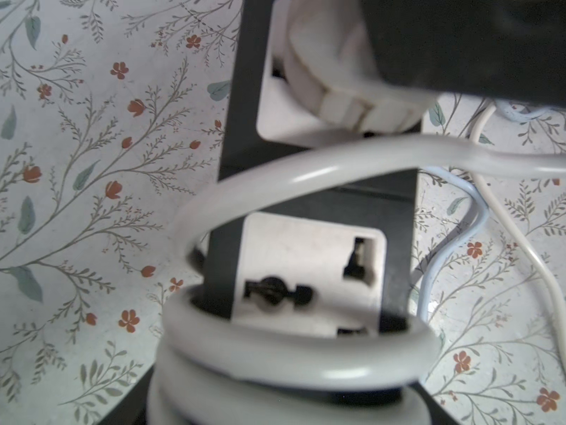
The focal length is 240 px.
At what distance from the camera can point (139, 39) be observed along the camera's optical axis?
21.5 centimetres

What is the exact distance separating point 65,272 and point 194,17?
0.237m

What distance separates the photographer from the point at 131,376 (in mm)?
186

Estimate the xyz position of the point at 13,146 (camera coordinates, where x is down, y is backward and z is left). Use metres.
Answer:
(-0.054, -0.203, 0.233)

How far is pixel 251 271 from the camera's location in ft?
0.205

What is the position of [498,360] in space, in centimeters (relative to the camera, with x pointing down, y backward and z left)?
(10.9, -18.9, -17.0)

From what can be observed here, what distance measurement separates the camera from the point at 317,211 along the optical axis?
0.063 meters

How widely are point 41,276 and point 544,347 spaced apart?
40.8cm

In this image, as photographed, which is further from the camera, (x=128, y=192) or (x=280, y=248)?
(x=128, y=192)

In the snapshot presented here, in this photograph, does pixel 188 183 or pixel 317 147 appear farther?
pixel 188 183

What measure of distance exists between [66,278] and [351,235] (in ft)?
0.779

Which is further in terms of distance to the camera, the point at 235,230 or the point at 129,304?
the point at 129,304

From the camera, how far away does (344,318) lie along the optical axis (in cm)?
6.2

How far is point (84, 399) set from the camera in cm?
18.4

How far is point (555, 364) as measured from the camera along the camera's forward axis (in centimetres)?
18.9

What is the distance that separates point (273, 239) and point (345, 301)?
2.4 cm

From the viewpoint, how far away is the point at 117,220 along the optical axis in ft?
0.648

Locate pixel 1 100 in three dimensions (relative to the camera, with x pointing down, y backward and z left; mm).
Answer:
(-93, -208, 250)

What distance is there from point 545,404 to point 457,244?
5.08 inches

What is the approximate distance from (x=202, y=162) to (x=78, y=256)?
0.124m

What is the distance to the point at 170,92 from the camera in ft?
0.688
